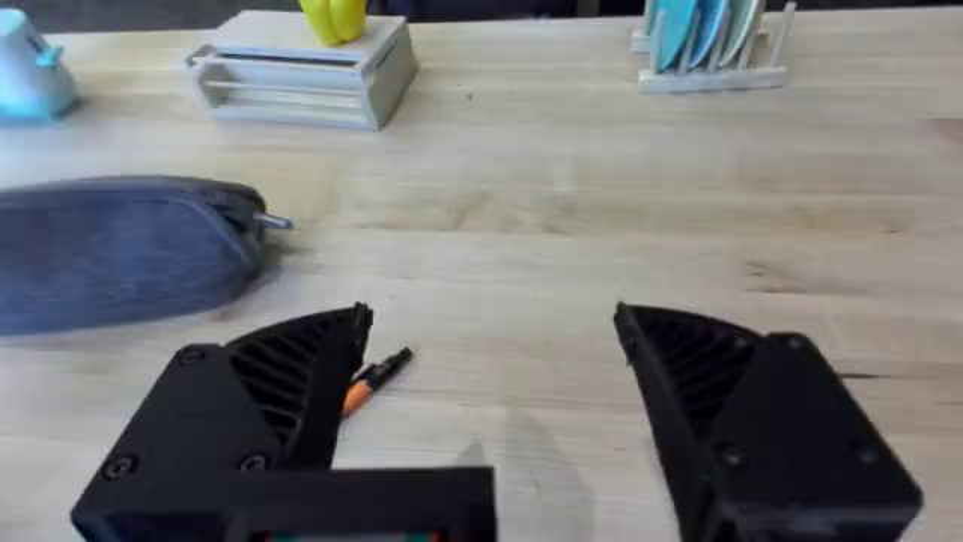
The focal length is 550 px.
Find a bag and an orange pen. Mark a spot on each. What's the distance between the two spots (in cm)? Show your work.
Bag: pixel (122, 247), depth ~ 36.9 cm
Orange pen: pixel (373, 375), depth ~ 34.8 cm
Difference in the image plane ~ 19.1 cm
Depth difference = 36.9 - 34.8 = 2.1 cm
Distance = sqrt(difference in the image plane**2 + depth difference**2) = sqrt(19.1**2 + 2.1**2) = 19.2 cm
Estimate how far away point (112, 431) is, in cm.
35.2
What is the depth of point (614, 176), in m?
0.443
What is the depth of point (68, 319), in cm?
38.8
